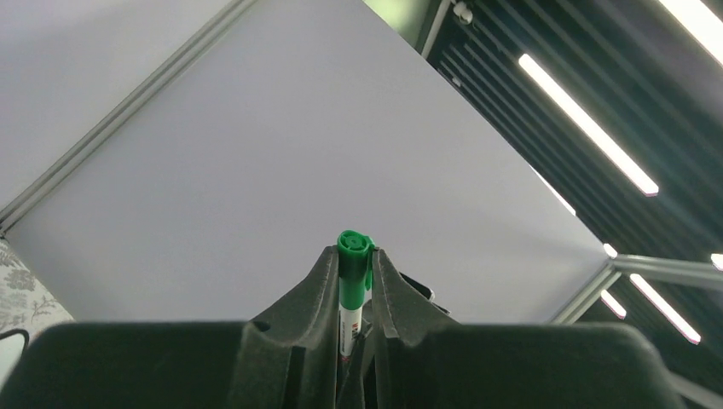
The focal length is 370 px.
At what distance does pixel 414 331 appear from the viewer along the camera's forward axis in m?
0.071

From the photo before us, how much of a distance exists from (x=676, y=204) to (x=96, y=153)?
10.646 feet

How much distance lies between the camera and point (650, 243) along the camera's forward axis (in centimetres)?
297.9

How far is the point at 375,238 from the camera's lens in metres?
0.842

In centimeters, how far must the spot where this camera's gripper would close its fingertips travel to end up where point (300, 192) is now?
71.3

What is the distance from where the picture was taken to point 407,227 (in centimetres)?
84.4

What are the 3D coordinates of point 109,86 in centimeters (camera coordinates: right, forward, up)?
(-53.8, 76.8, 25.9)

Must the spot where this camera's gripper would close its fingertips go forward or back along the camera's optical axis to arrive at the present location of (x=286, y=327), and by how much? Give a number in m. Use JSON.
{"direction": "back", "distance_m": 0.077}

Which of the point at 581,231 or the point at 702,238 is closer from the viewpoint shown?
the point at 581,231

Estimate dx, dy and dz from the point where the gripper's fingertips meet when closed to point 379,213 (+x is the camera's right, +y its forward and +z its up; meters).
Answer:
(0.040, 0.696, 0.007)

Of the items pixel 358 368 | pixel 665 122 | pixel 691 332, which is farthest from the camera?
pixel 691 332

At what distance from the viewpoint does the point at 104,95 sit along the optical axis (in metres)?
0.776

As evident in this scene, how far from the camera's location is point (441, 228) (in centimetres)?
84.5

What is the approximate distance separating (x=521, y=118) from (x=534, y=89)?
397 millimetres

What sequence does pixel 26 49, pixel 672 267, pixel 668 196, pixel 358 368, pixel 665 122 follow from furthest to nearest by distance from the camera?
pixel 668 196, pixel 665 122, pixel 672 267, pixel 26 49, pixel 358 368

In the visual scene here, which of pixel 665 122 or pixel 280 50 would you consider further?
pixel 665 122

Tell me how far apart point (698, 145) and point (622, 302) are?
2532mm

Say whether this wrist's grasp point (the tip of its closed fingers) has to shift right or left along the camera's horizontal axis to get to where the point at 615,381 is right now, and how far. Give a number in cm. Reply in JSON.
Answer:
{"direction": "right", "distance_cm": 2.4}

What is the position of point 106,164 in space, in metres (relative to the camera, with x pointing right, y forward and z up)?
(-0.596, 0.841, 0.101)

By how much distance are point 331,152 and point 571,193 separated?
305.1 cm

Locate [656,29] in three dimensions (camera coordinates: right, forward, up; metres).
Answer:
(1.405, 1.735, 0.857)

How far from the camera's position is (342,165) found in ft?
2.792

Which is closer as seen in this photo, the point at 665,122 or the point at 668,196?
the point at 665,122

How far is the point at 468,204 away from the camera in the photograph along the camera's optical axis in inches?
33.41

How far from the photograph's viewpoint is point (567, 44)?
2.120 metres

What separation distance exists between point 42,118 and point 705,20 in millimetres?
2219

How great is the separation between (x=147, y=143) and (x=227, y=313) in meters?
0.437
